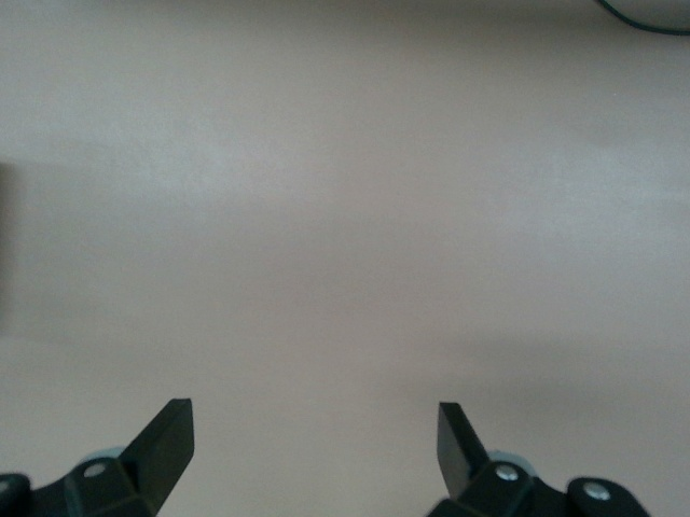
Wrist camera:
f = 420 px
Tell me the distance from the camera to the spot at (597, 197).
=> About 571 mm
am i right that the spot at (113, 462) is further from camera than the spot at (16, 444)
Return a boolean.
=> False
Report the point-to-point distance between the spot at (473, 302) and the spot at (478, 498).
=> About 509 mm
